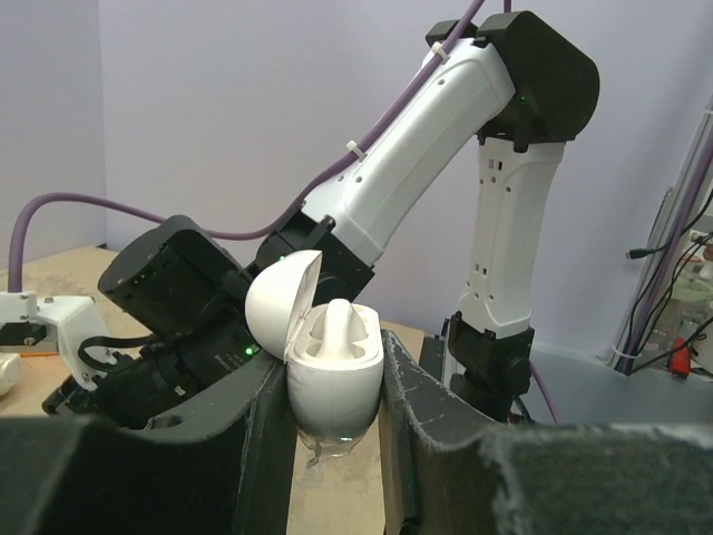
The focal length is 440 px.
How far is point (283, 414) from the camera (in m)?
0.101
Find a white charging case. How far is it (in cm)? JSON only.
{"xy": [330, 348], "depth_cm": 10.6}
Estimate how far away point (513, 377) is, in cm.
45.4
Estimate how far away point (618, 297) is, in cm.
72.0
